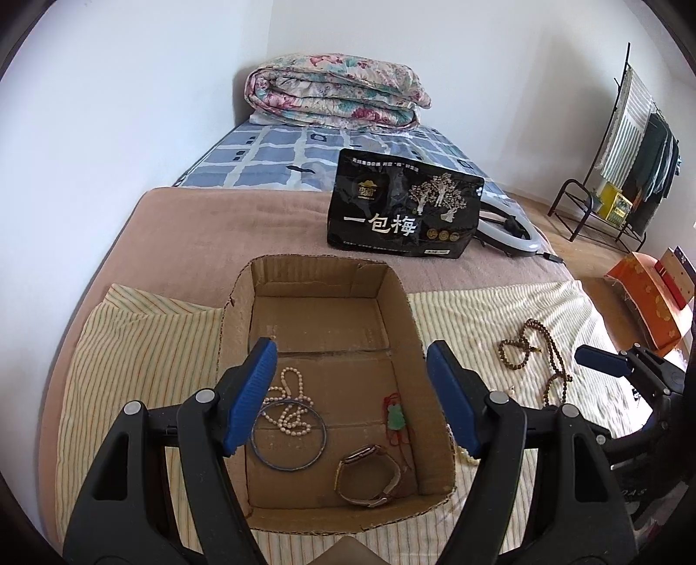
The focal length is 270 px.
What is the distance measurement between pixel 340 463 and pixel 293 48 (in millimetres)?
1639

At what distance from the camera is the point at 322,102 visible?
0.891 metres

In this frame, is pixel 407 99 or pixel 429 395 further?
pixel 407 99

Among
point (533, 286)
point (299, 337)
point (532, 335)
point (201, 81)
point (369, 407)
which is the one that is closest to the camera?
point (369, 407)

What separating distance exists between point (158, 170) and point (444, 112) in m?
1.562

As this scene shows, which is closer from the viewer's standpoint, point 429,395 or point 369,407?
point 429,395

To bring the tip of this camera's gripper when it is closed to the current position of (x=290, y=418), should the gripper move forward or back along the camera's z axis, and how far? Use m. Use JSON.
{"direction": "forward", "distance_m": 0.089}

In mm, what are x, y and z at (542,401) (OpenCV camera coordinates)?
(259, 171, 261)

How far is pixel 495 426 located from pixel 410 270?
351 millimetres

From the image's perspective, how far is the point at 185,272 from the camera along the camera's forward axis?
0.324m

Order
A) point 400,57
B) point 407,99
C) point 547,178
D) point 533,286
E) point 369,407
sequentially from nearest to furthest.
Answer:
point 369,407 → point 533,286 → point 407,99 → point 400,57 → point 547,178

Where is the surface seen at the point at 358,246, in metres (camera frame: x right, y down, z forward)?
(0.014, -0.044, 0.412)

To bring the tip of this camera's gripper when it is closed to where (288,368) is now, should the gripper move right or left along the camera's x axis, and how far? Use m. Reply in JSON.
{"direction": "left", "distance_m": 0.062}

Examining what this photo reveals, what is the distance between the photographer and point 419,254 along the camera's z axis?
1.442 ft

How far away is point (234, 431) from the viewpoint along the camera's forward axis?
0.065 metres

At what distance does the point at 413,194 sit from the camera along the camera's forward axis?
14.92 inches

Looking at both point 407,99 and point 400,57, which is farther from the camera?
point 400,57

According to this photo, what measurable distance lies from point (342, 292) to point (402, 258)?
0.142m

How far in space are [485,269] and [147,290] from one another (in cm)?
54.3

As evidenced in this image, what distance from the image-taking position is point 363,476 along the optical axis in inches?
7.50

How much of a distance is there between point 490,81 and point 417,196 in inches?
61.39

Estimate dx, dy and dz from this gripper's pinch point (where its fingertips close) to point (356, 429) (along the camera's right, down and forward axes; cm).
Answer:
(0.6, 11.1, 9.3)

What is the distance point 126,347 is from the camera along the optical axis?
8.81 inches

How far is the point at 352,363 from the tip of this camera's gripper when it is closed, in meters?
0.155

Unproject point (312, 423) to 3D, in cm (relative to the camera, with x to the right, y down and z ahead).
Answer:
(-3.4, 13.8, 22.0)

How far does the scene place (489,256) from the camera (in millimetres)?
473

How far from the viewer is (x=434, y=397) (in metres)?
0.201
